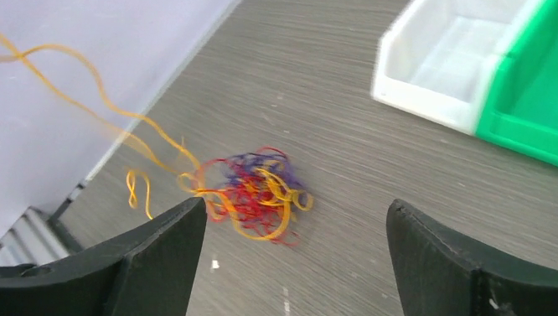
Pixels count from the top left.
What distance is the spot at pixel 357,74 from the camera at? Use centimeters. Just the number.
48

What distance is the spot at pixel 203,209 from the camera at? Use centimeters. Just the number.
15

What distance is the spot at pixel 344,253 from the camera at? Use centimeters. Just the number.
36

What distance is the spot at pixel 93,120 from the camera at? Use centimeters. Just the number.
69

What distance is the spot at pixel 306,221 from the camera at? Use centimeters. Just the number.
40

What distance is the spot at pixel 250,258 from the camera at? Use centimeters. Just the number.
41

